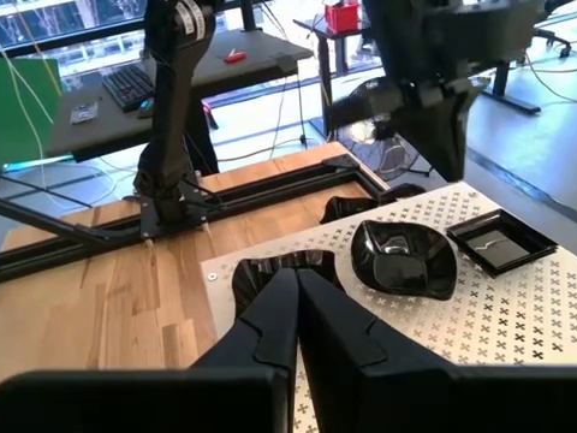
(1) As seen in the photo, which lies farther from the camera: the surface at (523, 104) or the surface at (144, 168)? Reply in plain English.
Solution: As for the surface at (523, 104) and the surface at (144, 168), the farther away is the surface at (523, 104).
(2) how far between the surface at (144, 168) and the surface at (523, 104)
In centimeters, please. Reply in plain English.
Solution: Measured point to point, the surface at (144, 168) and the surface at (523, 104) are 312 cm apart.
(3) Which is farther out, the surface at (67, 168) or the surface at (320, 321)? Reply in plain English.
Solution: In terms of distance to the camera, between the surface at (67, 168) and the surface at (320, 321) the larger belongs to the surface at (67, 168).
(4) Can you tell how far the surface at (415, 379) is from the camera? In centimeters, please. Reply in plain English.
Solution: The surface at (415, 379) lies at roughly 4 cm from the camera.
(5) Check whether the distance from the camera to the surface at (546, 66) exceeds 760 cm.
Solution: no
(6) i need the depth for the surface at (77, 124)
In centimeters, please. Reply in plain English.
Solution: Measured from the camera, the surface at (77, 124) is 111 cm away.
